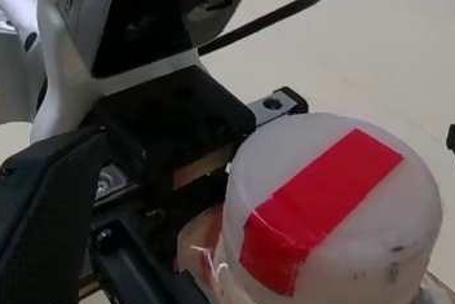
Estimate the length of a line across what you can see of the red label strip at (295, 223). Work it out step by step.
Physical size ≈ 3.4 cm
Edge pixels: (253, 276), (367, 136)
Apparent size = √((367 − 253)² + (276 − 136)²) = 181 px
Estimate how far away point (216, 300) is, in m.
0.113
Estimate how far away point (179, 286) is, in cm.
11.7
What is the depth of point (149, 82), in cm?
14.7
